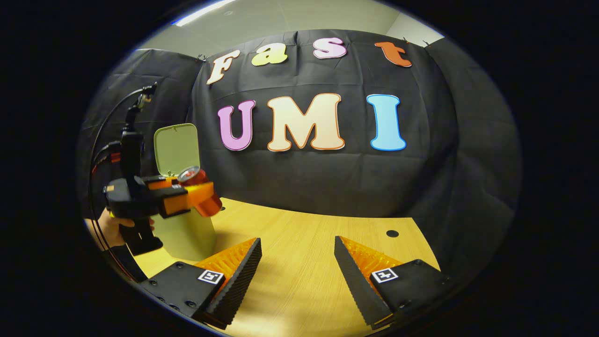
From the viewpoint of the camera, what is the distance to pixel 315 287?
0.970 feet

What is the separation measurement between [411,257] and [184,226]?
0.669m

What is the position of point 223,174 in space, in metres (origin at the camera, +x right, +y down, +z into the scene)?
(-0.446, -0.063, 0.854)

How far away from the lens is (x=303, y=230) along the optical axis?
57.8cm

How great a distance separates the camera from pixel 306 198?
2.364ft

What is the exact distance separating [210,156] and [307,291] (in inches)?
37.19

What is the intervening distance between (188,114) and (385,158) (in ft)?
4.221

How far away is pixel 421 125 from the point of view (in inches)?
18.07

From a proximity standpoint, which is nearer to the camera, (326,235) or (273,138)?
(326,235)

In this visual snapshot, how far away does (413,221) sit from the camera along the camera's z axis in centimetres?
54.7

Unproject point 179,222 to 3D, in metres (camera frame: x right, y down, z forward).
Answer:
(-0.285, 0.107, 0.280)

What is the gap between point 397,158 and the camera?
538 mm

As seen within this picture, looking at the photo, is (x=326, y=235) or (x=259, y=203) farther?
(x=259, y=203)

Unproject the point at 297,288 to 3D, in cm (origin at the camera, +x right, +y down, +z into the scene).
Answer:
(0.0, 29.3, 29.3)

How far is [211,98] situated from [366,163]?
102.1 centimetres

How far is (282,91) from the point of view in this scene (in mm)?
624

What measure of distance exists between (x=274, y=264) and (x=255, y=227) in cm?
24.9

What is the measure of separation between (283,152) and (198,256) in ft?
1.940

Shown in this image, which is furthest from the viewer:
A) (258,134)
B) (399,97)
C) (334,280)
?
(258,134)

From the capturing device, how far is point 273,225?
616mm

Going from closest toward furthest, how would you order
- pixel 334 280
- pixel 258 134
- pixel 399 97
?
pixel 334 280 < pixel 399 97 < pixel 258 134

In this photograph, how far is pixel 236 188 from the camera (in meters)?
0.850
